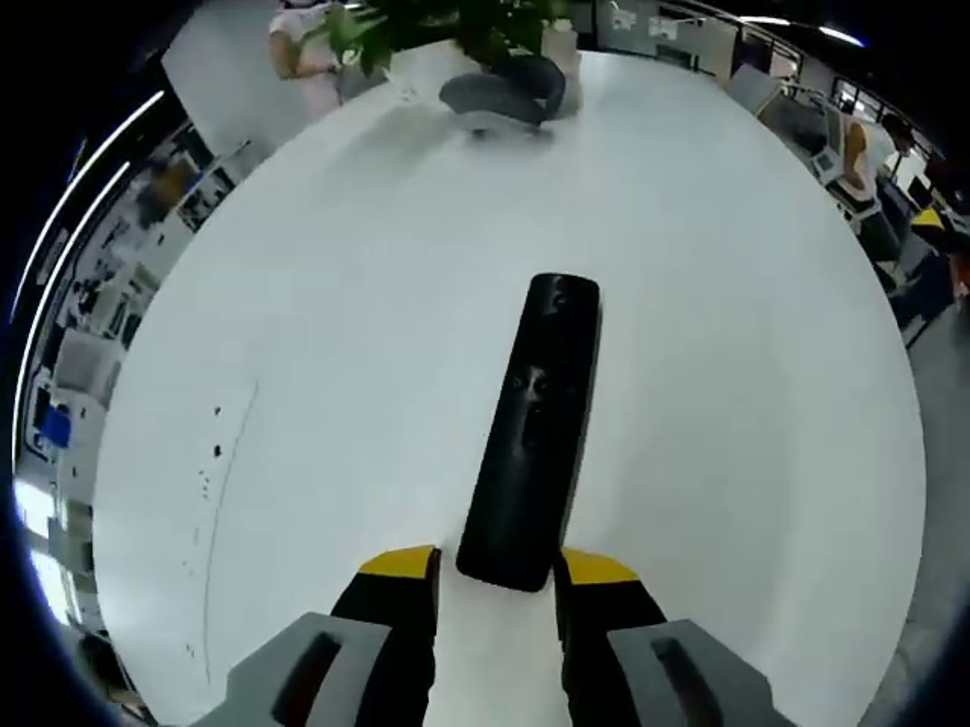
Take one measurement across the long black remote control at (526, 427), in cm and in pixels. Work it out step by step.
Real size: about 3.9 cm
Opposite edges: (495, 419), (581, 442)
Size in pixels = sqrt((581 - 495)^2 + (442 - 419)^2) = 89 px
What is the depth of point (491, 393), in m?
0.156
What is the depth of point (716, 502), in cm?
12.0
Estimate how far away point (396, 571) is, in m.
0.084
